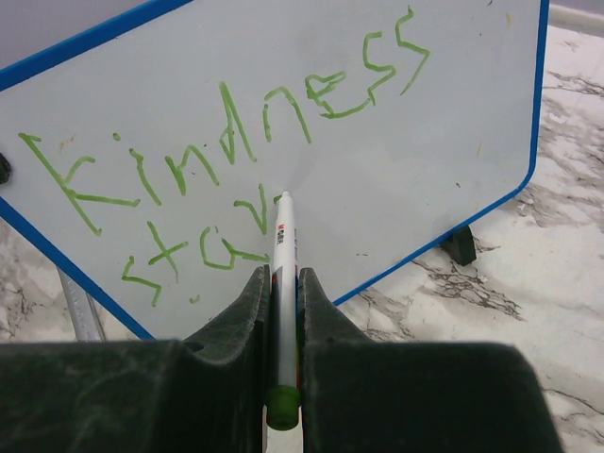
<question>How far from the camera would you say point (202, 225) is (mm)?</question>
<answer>The camera is 193 mm from point (202, 225).</answer>
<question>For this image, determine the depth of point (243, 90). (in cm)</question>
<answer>Depth: 16.4 cm.</answer>
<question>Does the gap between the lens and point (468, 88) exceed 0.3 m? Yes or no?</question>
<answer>No.</answer>
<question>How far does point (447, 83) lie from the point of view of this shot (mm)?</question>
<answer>Depth: 205 mm.</answer>
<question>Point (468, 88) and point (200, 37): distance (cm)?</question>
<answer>Roughly 15.1 cm in a straight line.</answer>
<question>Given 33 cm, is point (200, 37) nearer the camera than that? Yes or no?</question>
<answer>Yes.</answer>
